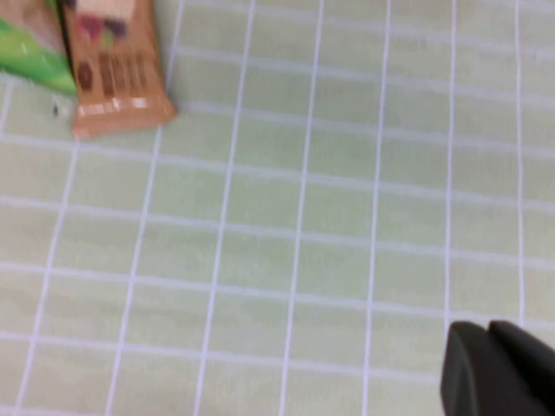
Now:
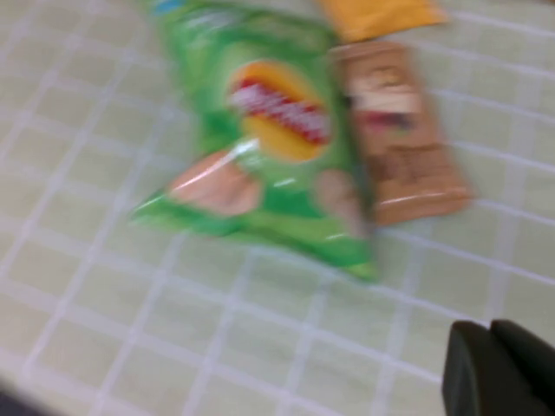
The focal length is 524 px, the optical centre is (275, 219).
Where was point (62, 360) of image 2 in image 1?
out of view
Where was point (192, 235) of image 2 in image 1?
out of view
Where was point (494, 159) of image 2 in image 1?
[291, 69]
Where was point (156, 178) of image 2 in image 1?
out of view
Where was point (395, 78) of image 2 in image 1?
out of view
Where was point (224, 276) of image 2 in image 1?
[37, 244]
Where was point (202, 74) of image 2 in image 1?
out of view
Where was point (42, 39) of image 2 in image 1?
out of view
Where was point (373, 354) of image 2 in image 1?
[202, 285]
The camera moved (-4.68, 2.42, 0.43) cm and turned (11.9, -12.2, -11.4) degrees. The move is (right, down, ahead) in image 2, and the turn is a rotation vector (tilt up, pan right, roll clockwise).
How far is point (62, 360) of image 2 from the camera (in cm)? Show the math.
In image 1: out of view, so can't triangulate
Depth ≈ 30.2 cm
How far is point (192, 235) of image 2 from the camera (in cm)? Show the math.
In image 1: out of view, so can't triangulate
Depth ≈ 33.3 cm
